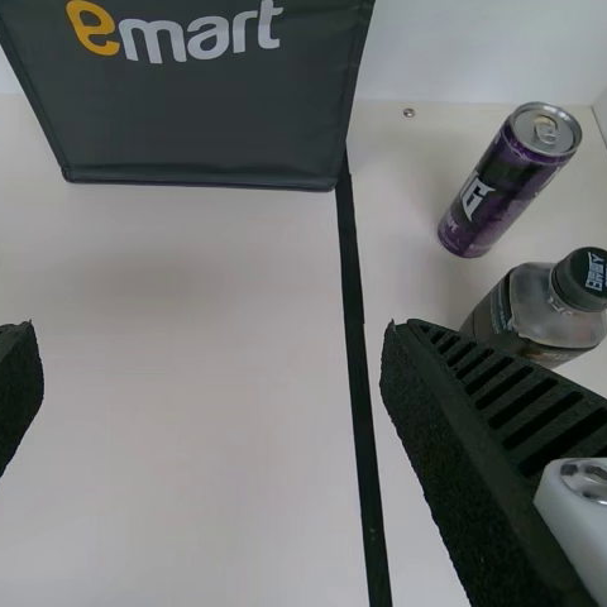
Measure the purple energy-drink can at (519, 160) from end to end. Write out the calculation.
Real size ≈ 15.4 cm
Opposite edges: (444, 244), (563, 111)
Size in pixels = √((563 - 444)² + (244 - 111)²) = 178 px
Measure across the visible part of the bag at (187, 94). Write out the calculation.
Real size ≈ 28.4 cm
Opposite edges: (25, 94), (353, 94)
Size in pixels = 353 - 25 = 328 px
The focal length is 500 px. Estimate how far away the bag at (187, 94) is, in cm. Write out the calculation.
Depth = focal length · real size / size in pixels = 500 · 28.4 / 328 = 43.3 cm
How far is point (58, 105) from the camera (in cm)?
43.6
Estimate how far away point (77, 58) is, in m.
0.378
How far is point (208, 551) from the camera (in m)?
0.386
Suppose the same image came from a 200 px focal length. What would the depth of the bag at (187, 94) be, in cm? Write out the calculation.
Depth = focal length · real size / size in pixels = 200 · 28.4 / 328 = 17.3 cm
